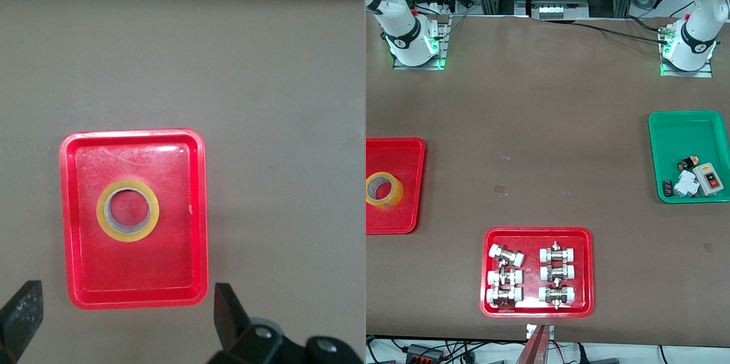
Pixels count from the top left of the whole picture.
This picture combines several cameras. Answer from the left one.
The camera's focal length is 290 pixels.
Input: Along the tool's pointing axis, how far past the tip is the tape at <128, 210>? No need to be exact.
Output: 405 millimetres.
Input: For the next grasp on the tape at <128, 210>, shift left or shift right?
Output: Left.
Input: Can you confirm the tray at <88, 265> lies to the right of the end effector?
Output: No.
